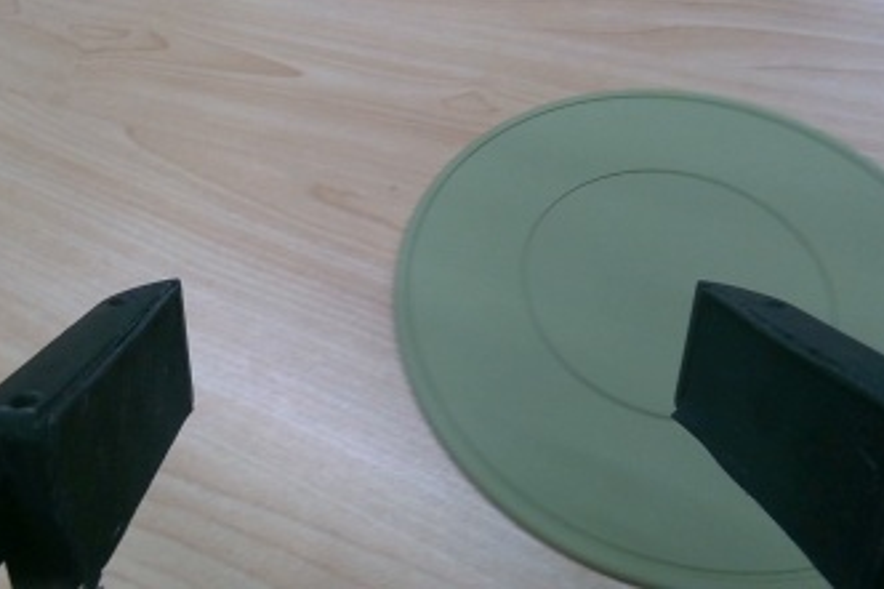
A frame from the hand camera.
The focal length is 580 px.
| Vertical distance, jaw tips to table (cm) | 6 |
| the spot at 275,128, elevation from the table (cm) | 0 |
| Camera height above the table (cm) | 16 |
